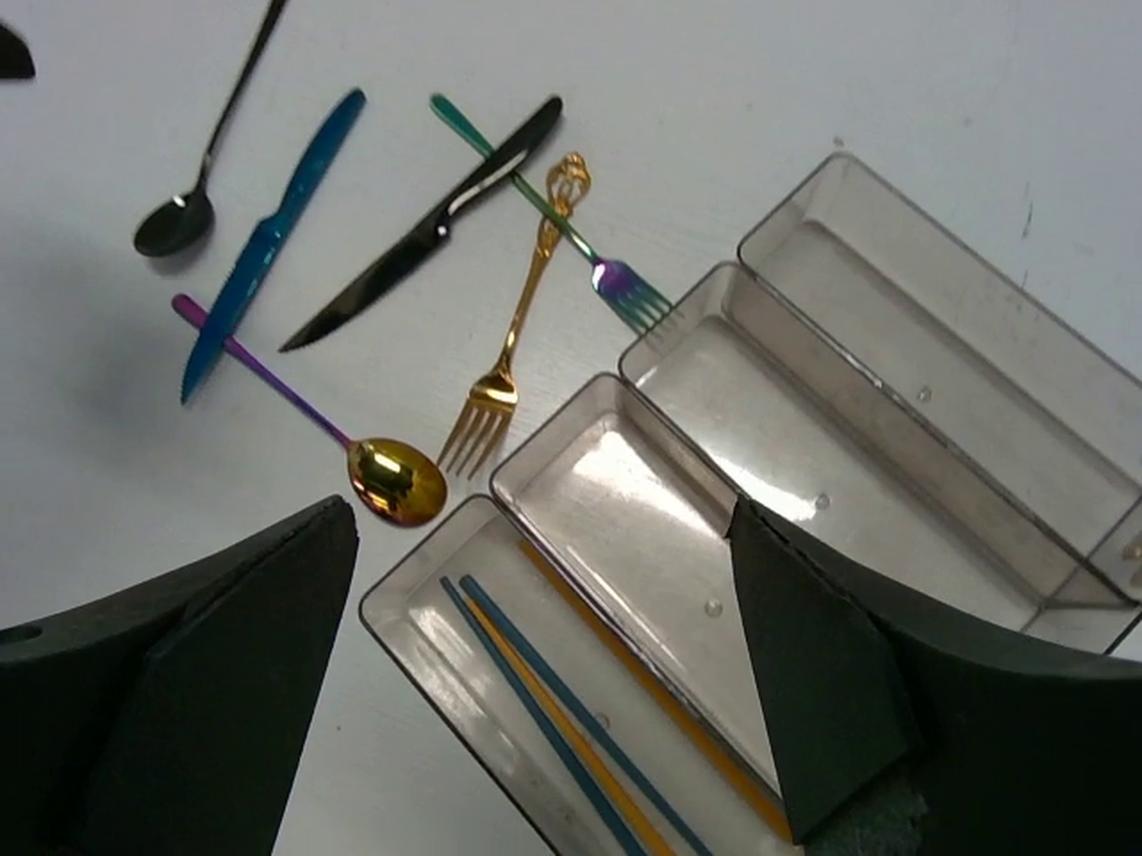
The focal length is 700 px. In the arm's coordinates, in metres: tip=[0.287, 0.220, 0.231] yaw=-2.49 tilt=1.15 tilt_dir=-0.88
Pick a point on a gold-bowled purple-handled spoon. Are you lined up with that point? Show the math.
Gold-bowled purple-handled spoon: at (398, 482)
Spot straight below the gripper: (599, 580)
Offset right in the picture ≈ -0.104 m
Offset up in the picture ≈ 0.049 m
Picture right, in the arm's axes = (cos(yaw), sin(yaw)) = (cos(-2.49), sin(-2.49)) = (-0.795, -0.606)
Picture up, in the arm's axes = (-sin(yaw), cos(yaw)) = (0.606, -0.795)
Move = offset right × picture right + offset up × picture up = -0.104 × (-0.795, -0.606) + 0.049 × (0.606, -0.795) = (0.112, 0.024) m
Target = tip + move = (0.287, 0.220) + (0.112, 0.024) = (0.399, 0.244) m
Length of the move = √(0.112² + 0.024²) = 0.115 m
Lined up (within 0.02 m)? 0.115 ≥ 0.02, so no
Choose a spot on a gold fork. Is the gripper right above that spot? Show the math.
Gold fork: at (493, 396)
Spot straight below the gripper: (599, 580)
Offset right in the picture ≈ -0.057 m
Offset up in the picture ≈ 0.098 m
Picture right, in the arm's axes = (cos(yaw), sin(yaw)) = (cos(-2.49), sin(-2.49)) = (-0.795, -0.606)
Picture up, in the arm's axes = (-sin(yaw), cos(yaw)) = (0.606, -0.795)
Move = offset right × picture right + offset up × picture up = -0.057 × (-0.795, -0.606) + 0.098 × (0.606, -0.795) = (0.105, -0.043) m
Target = tip + move = (0.287, 0.220) + (0.105, -0.043) = (0.392, 0.177) m
Length of the move = √(0.105² + (-0.043)²) = 0.113 m
Lined up (within 0.02 m)? 0.113 ≥ 0.02, so no
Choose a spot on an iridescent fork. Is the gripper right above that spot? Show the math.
Iridescent fork: at (636, 302)
Spot straight below the gripper: (599, 580)
Offset right in the picture ≈ 0.021 m
Offset up in the picture ≈ 0.150 m
Picture right, in the arm's axes = (cos(yaw), sin(yaw)) = (cos(-2.49), sin(-2.49)) = (-0.795, -0.606)
Picture up, in the arm's axes = (-sin(yaw), cos(yaw)) = (0.606, -0.795)
Move = offset right × picture right + offset up × picture up = 0.021 × (-0.795, -0.606) + 0.150 × (0.606, -0.795) = (0.074, -0.132) m
Target = tip + move = (0.287, 0.220) + (0.074, -0.132) = (0.361, 0.088) m
Length of the move = √(0.074² + (-0.132)²) = 0.151 m
Lined up (within 0.02 m)? 0.151 ≥ 0.02, so no
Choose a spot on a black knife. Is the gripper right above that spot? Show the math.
Black knife: at (430, 232)
Spot straight below the gripper: (599, 580)
Offset right in the picture ≈ -0.096 m
Offset up in the picture ≈ 0.196 m
Picture right, in the arm's axes = (cos(yaw), sin(yaw)) = (cos(-2.49), sin(-2.49)) = (-0.795, -0.606)
Picture up, in the arm's axes = (-sin(yaw), cos(yaw)) = (0.606, -0.795)
Move = offset right × picture right + offset up × picture up = -0.096 × (-0.795, -0.606) + 0.196 × (0.606, -0.795) = (0.195, -0.098) m
Target = tip + move = (0.287, 0.220) + (0.195, -0.098) = (0.482, 0.122) m
Length of the move = √(0.195² + (-0.098)²) = 0.218 m
Lined up (within 0.02 m)? 0.218 ≥ 0.02, so no
